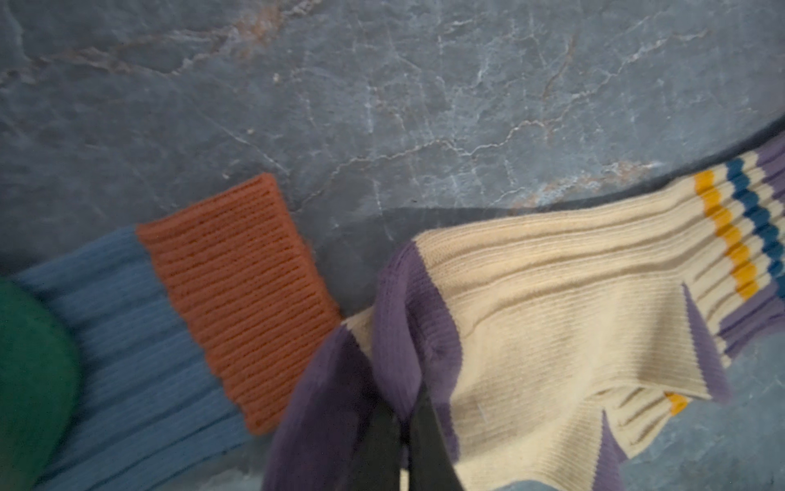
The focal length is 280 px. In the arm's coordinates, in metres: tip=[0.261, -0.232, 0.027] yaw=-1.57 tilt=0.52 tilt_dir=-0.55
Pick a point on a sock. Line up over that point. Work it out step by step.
Sock: pixel (194, 307)
Where the gripper would land: (390, 386)
Error right in the picture ~ -0.063 m
Error up in the picture ~ 0.031 m
Picture right, in the arm's axes = (cos(yaw), sin(yaw)) = (cos(-1.57), sin(-1.57)) = (0.001, -1.000)
Picture up, in the arm's axes = (-sin(yaw), cos(yaw)) = (1.000, 0.001)
Move = error right * picture right + error up * picture up = -0.063 * (0.001, -1.000) + 0.031 * (1.000, 0.001) = (0.031, 0.063) m
Goal = tip + move = (0.261, -0.232) + (0.031, 0.063) = (0.292, -0.169) m
Distance to move = sqrt(0.031**2 + 0.063**2) = 0.070 m
Lined up before the move (within 0.02 m)? 0.070 >= 0.02, so no
